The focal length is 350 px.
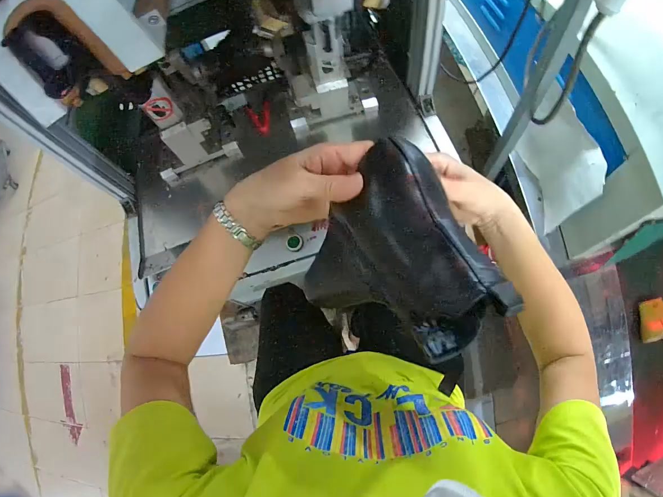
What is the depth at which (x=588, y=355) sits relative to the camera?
30.2cm

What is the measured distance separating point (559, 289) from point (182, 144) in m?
0.654

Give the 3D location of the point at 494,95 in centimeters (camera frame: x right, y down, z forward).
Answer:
(45.1, -42.6, 81.6)

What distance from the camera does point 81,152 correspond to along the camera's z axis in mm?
529

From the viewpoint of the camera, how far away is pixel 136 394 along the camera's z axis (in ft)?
0.932

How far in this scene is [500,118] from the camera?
2.630ft

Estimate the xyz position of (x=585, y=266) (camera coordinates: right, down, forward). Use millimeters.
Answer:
(610, 35, 665)

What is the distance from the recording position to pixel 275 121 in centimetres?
67.9

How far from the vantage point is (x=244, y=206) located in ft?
0.963

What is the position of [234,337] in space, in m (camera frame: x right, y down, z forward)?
(-0.388, 0.357, 1.326)

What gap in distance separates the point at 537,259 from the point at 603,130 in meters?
0.387

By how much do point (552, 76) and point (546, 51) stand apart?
0.297 feet

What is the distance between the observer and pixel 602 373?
61.4 centimetres

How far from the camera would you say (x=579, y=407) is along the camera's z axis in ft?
0.843

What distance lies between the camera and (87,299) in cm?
161.9

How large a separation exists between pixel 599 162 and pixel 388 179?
519mm

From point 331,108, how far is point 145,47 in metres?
0.387
